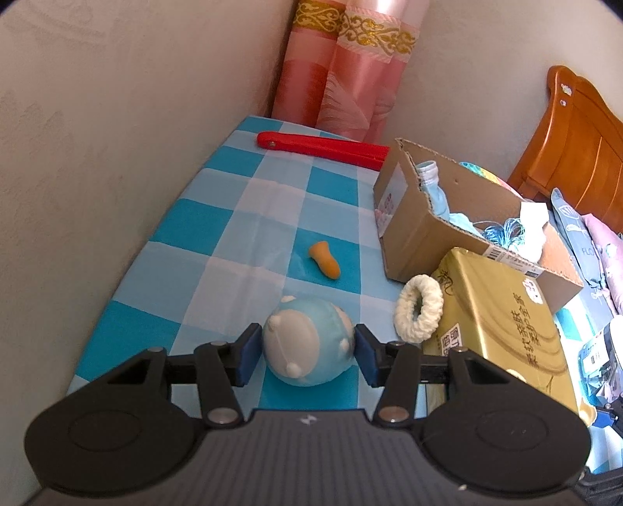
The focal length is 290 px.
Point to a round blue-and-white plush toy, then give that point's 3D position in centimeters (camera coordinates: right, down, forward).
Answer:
(308, 343), at (0.0, 3.6, 12.6)

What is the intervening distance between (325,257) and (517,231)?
246 mm

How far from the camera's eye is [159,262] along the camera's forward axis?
0.613 feet

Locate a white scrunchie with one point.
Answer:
(419, 311)

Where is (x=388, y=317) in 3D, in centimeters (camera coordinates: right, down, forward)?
(5.8, 3.9, 20.1)

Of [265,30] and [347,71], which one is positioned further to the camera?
[347,71]

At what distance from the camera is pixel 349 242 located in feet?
0.81

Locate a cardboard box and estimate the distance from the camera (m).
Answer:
[425, 234], 0.185 m

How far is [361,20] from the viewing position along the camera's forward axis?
0.33 m

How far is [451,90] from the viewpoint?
2.769ft

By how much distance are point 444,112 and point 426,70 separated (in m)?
0.18

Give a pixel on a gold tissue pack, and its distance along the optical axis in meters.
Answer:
(502,323), 0.137 meters

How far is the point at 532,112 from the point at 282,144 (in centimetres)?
116.1

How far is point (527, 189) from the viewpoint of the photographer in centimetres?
87.0

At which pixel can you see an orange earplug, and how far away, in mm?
[325,261], 210 mm

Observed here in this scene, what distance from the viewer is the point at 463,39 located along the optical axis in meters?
0.69

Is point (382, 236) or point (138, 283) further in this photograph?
point (382, 236)

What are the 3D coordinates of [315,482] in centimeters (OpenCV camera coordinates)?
(0.1, 3.8, 4.0)

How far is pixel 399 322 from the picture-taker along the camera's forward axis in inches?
7.43

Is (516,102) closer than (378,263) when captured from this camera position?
No

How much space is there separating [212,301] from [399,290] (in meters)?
0.14

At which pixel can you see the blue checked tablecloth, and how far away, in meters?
[218,218], 0.229 meters

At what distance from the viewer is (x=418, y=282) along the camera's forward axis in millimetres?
186
